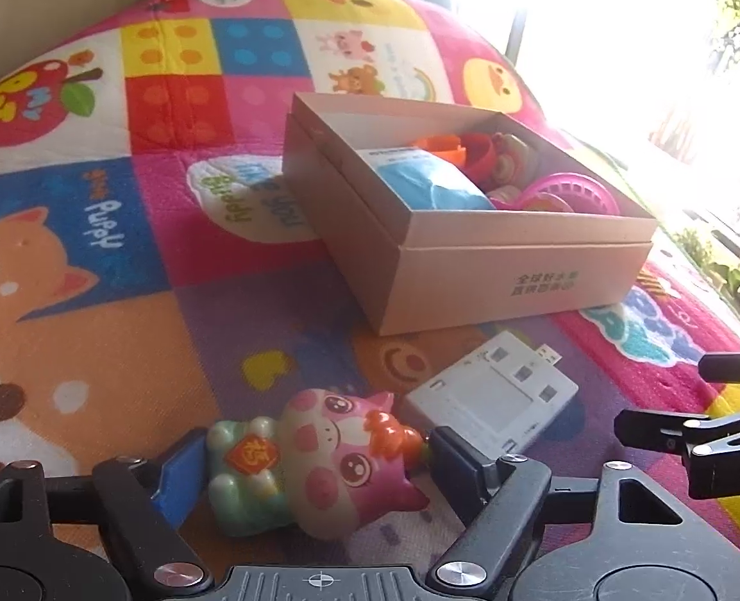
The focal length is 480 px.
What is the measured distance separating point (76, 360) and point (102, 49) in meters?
0.365

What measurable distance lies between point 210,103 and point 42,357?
31.6cm

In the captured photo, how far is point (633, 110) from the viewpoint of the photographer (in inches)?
80.27

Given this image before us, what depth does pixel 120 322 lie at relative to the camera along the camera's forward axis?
0.210 m

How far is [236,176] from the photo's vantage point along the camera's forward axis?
13.98 inches

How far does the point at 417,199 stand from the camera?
10.94 inches

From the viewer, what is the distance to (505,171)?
1.221ft

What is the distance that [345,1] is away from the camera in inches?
21.72

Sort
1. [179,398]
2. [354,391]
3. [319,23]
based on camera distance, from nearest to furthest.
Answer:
[179,398] < [354,391] < [319,23]

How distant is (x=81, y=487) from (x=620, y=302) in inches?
13.33

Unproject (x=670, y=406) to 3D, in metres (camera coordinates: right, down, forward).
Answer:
(0.178, 0.059, 0.237)

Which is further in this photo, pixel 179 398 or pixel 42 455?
pixel 179 398

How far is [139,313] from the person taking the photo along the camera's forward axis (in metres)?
0.217

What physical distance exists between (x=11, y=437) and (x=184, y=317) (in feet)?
0.336

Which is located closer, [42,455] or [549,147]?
[42,455]

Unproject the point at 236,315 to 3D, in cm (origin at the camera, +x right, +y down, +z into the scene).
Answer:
(-6.6, 0.7, 23.0)

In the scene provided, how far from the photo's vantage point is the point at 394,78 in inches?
21.19

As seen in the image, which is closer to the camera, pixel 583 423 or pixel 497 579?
pixel 497 579

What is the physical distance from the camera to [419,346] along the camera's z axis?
237 mm

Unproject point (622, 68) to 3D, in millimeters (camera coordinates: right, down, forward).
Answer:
(1331, -1191, 2022)

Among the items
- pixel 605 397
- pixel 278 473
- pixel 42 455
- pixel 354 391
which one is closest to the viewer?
pixel 278 473

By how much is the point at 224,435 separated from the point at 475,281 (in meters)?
0.148

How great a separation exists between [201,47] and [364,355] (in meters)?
0.392
